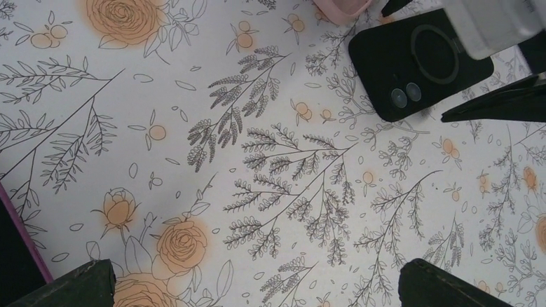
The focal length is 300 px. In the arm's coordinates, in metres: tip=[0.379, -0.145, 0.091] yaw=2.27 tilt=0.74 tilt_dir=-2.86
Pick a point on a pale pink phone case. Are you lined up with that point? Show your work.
Pale pink phone case: at (340, 14)
Spot straight below the gripper: (206, 260)
Error right in the picture ≈ 0.097 m
Error up in the picture ≈ 0.177 m
Picture right, in the arm's axes = (cos(yaw), sin(yaw)) = (cos(2.27), sin(2.27)) = (-0.644, 0.765)
Picture up, in the arm's axes = (-sin(yaw), cos(yaw)) = (-0.765, -0.644)
Move = error right × picture right + error up × picture up = 0.097 × (-0.644, 0.765) + 0.177 × (-0.765, -0.644) = (-0.198, -0.040) m
Target = tip + move = (0.379, -0.145) + (-0.198, -0.040) = (0.181, -0.185) m
Length of the move = √((-0.198)² + (-0.040)²) = 0.202 m
Lined up (within 0.02 m)? 0.202 ≥ 0.02, so no
